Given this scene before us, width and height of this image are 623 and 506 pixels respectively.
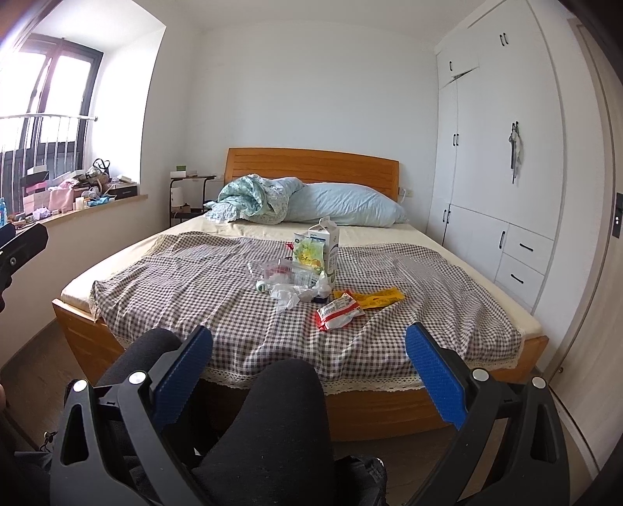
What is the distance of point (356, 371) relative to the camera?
0.456 metres

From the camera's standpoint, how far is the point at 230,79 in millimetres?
1939

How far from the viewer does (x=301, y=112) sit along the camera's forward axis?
2082mm

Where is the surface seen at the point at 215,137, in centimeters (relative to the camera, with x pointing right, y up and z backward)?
(-98.7, 126.7, -214.9)

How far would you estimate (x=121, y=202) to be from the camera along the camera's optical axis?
138.8cm

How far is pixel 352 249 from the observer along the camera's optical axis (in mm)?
1135

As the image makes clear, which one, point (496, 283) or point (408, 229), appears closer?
point (496, 283)

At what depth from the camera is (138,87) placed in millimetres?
1294

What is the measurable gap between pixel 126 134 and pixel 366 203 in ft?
6.986

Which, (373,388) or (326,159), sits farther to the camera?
(326,159)

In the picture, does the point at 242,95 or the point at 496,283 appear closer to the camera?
the point at 496,283

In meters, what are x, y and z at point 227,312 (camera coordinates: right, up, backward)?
(-0.195, -0.129, -0.540)

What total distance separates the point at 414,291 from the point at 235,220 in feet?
4.047

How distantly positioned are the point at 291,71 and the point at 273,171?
1.132m

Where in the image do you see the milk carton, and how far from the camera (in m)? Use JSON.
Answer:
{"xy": [329, 242], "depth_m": 0.647}

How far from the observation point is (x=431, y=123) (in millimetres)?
2052

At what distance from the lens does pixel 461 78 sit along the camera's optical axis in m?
1.397

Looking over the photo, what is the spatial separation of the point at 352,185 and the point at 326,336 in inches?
62.10
